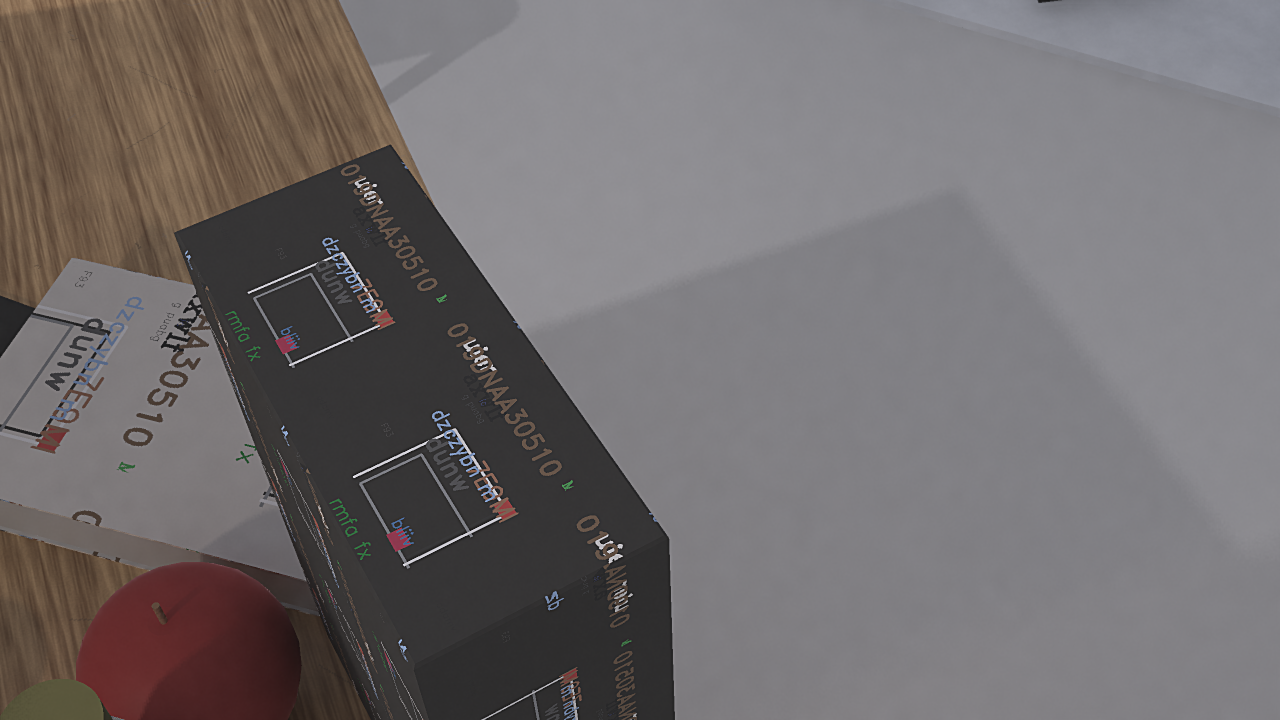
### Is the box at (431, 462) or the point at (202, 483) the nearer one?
box at (431, 462)

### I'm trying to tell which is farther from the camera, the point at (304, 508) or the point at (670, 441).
point at (670, 441)

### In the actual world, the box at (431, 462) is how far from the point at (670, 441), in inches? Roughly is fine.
52

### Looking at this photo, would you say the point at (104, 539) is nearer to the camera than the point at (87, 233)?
yes

